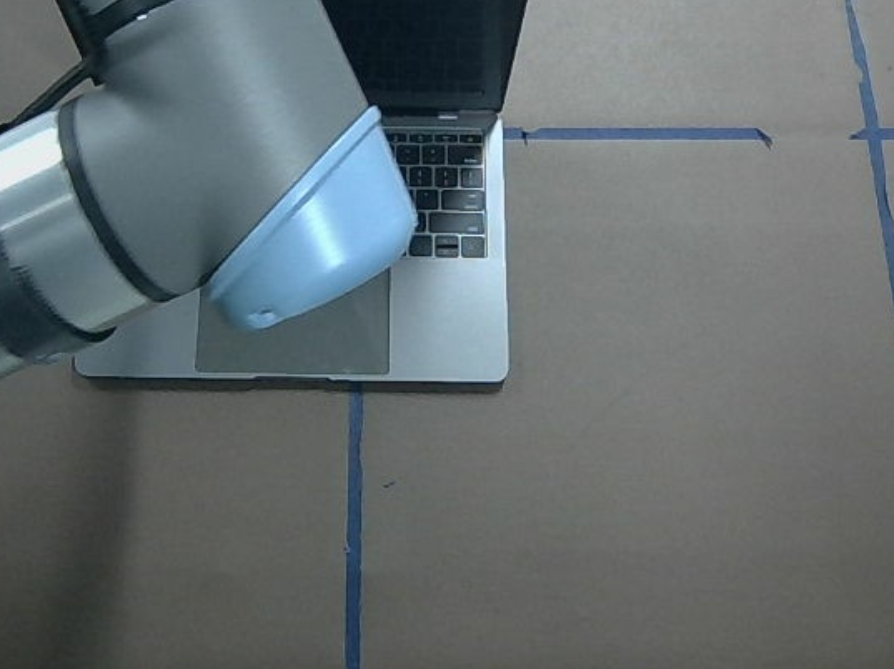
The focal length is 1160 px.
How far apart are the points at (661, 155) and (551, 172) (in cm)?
8.6
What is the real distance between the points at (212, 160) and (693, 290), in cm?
57.3
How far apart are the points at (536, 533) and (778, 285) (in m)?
0.26
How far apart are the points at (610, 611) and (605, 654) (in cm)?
2.8
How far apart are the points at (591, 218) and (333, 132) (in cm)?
54.4
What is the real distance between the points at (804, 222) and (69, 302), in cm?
65.5
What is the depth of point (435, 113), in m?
0.89
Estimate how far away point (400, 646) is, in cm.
76.2
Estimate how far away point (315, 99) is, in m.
0.36
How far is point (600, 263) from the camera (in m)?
0.86
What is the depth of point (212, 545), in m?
0.79
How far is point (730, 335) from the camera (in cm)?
84.5
